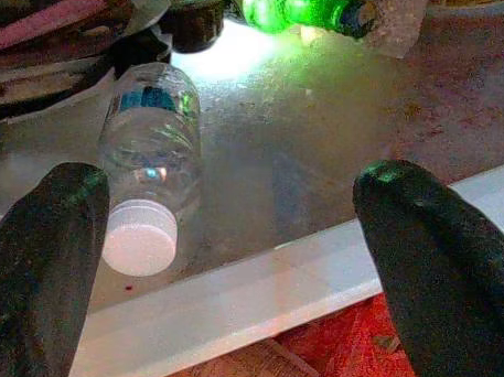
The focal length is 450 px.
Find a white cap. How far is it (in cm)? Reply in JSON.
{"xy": [141, 230], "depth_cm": 17.7}
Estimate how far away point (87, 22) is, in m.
0.33
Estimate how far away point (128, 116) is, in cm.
22.5
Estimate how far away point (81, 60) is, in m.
0.33
